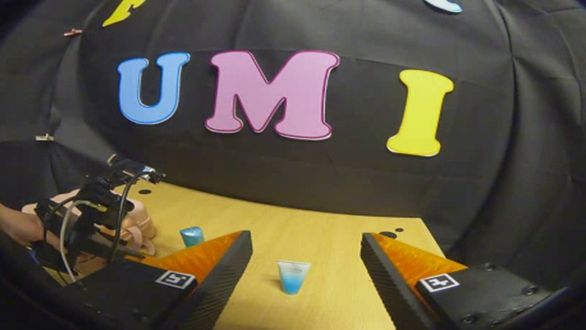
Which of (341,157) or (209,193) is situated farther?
(209,193)

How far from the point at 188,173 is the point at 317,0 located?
79.5cm

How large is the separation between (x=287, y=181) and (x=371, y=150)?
0.887 ft

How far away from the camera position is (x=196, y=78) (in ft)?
1.925

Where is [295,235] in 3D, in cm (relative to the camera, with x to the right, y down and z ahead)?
(0.4, 22.3, 58.0)

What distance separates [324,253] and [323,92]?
1.555 feet

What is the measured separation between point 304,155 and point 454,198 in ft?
1.813

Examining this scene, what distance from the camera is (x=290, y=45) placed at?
51.3 cm

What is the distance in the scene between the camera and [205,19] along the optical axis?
1.672 ft

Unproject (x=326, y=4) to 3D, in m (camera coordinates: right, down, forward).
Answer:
(0.088, -0.530, 0.449)

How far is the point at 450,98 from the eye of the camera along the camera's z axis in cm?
47.7

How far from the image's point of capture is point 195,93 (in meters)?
0.607

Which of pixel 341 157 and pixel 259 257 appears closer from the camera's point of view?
pixel 259 257

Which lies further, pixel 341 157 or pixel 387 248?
pixel 341 157

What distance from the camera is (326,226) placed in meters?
0.635

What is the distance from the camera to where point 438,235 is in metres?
0.650

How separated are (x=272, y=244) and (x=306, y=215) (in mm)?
201

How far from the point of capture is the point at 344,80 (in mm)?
527

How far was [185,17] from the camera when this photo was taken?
512 mm

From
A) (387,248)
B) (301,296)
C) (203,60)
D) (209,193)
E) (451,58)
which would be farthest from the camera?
(209,193)

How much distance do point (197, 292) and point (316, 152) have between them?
569 millimetres

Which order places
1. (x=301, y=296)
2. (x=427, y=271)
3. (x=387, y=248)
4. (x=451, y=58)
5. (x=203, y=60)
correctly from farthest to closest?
(x=203, y=60) → (x=451, y=58) → (x=301, y=296) → (x=387, y=248) → (x=427, y=271)

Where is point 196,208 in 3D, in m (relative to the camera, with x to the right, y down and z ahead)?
(-0.332, 0.168, 0.679)
